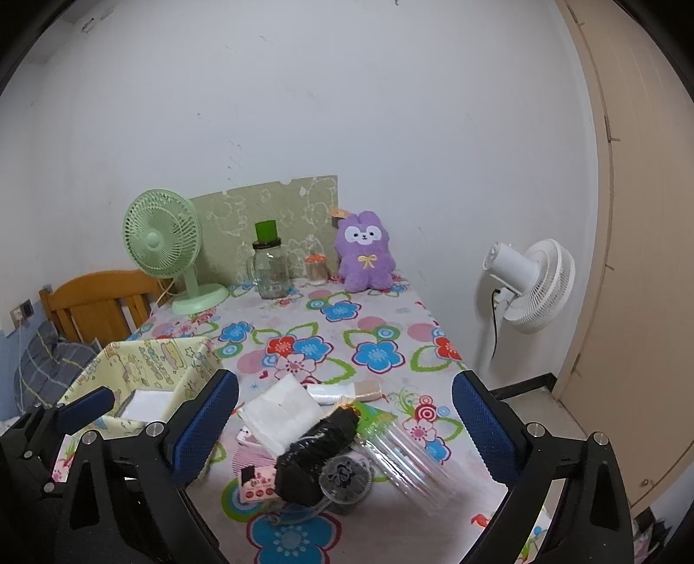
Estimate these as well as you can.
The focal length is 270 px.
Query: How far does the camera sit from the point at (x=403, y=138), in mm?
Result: 625 mm.
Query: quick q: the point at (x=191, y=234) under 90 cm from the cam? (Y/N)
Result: Y.
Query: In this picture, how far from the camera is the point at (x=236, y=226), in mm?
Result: 696 mm.
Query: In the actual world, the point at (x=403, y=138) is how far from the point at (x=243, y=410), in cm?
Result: 72.0 cm.
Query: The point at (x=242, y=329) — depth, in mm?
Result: 500 mm.
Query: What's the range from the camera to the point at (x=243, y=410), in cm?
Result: 22.7 cm.
